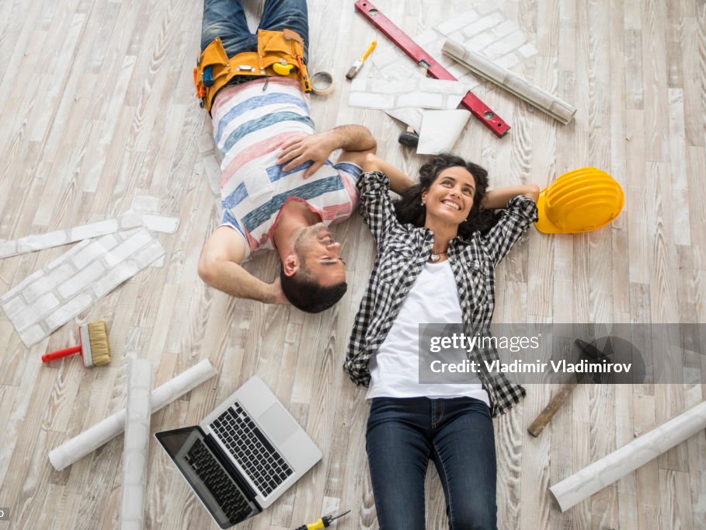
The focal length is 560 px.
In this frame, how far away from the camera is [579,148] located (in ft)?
7.75

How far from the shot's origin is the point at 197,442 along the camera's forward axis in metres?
1.90

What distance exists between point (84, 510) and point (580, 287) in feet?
6.45

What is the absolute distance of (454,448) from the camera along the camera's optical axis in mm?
1767

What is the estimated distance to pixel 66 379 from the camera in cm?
204

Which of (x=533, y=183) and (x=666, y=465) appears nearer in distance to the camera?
(x=666, y=465)

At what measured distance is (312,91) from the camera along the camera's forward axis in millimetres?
2471

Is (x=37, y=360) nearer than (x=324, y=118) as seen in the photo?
Yes

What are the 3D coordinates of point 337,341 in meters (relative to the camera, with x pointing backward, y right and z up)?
(-2.10, -0.06, -0.29)

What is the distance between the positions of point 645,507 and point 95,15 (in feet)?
10.2

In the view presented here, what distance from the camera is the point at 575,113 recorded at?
7.94 feet

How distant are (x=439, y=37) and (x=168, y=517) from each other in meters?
2.27

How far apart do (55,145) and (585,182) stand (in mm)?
2180

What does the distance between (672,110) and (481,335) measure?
1.36 meters

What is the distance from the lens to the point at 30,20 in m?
2.65

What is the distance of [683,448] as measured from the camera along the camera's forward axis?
1949mm

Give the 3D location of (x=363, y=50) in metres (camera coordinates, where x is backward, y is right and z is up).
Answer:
(-2.55, 0.05, 0.99)

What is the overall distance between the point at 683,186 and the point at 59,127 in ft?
8.74

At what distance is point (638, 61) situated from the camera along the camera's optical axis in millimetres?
2491

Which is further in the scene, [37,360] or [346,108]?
[346,108]

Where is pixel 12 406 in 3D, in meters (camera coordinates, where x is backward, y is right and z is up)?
(-2.00, -1.24, -0.52)
